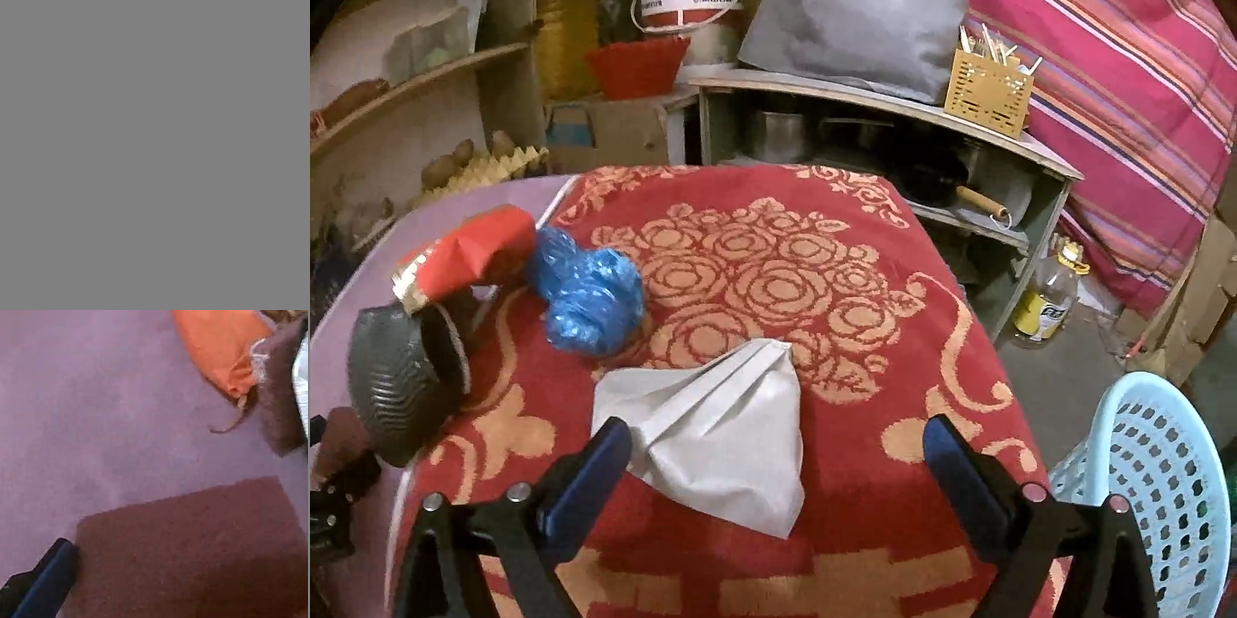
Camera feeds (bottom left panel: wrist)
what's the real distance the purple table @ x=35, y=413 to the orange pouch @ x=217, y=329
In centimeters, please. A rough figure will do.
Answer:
13 centimeters
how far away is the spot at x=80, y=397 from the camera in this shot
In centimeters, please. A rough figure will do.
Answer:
19 centimeters
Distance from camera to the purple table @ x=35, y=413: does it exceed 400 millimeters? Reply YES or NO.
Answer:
NO
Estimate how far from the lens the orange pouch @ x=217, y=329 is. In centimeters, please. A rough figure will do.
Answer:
20 centimeters
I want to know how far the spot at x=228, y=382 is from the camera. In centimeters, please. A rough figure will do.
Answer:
16 centimeters
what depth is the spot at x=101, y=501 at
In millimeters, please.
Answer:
140 millimeters
